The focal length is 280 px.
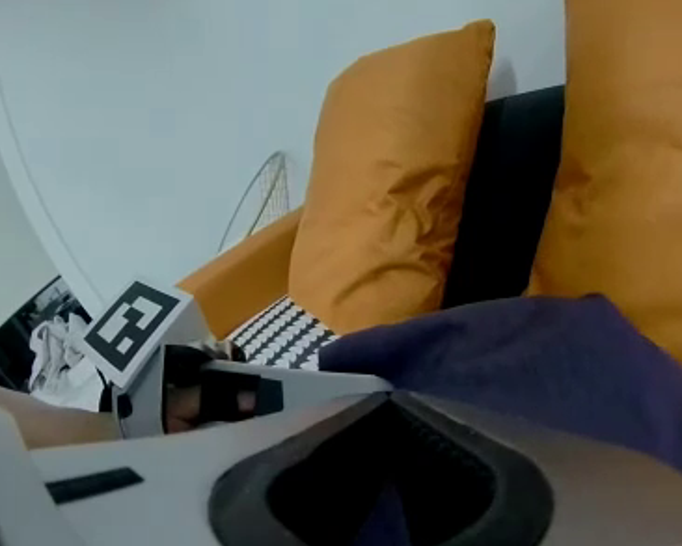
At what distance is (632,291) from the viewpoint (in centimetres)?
14.8

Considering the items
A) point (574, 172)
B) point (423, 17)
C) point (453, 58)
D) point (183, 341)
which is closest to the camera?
point (183, 341)

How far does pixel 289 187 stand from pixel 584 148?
0.976 metres

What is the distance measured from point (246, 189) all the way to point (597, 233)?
1355 millimetres

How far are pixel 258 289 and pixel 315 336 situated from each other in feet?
0.997

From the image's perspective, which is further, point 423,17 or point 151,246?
point 151,246

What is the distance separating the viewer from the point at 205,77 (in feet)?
3.798

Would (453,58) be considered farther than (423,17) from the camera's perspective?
No

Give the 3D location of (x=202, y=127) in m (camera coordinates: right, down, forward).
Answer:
(-0.758, -0.751, 1.346)

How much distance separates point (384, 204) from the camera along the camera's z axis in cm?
35.2

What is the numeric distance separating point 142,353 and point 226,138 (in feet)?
4.663

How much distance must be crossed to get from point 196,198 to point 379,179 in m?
1.381

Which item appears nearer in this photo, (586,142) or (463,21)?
(586,142)

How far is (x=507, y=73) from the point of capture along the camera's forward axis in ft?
1.135

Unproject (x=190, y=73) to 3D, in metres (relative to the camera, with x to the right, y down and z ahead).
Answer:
(-0.797, -0.980, 1.183)

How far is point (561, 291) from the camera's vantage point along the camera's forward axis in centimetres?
20.7

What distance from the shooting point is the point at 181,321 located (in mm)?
150

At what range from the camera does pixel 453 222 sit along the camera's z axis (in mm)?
376

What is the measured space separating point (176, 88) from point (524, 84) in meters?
1.624

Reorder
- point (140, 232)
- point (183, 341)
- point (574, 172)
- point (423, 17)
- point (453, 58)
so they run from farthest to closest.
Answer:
1. point (140, 232)
2. point (423, 17)
3. point (453, 58)
4. point (574, 172)
5. point (183, 341)

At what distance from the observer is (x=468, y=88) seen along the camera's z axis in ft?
1.019

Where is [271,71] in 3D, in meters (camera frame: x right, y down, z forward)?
(-0.252, -0.654, 0.805)

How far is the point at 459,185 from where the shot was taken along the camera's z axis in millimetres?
353
